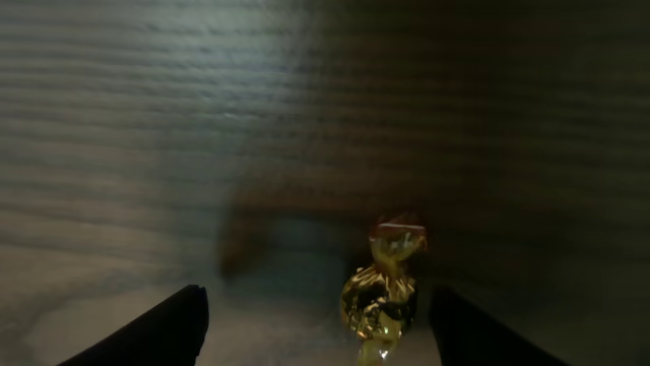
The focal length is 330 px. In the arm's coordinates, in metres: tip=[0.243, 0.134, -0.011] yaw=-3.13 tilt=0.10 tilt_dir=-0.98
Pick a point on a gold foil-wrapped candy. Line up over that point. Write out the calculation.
Gold foil-wrapped candy: pixel (384, 290)
Going straight down, the gripper lands at: (324, 282)
Error right in the picture ≈ 0.017 m
Error up in the picture ≈ 0.005 m (measured parallel to the ground, though from here the point appears below the landing spot)
Picture right, in the arm's axes = (cos(yaw), sin(yaw)) = (cos(-3.13), sin(-3.13)) = (-1.000, -0.012)
Picture up, in the arm's axes = (-sin(yaw), cos(yaw)) = (0.012, -1.000)
Move = error right × picture right + error up × picture up = 0.017 × (-1.000, -0.012) + 0.005 × (0.012, -1.000) = (-0.017, -0.005) m
New position = tip + move = (0.243, 0.134) + (-0.017, -0.005) = (0.226, 0.129) m
Length of the move = √((-0.017)² + (-0.005)²) = 0.018 m
Lined up to begin with (within 0.02 m)? 0.018 < 0.02, so yes
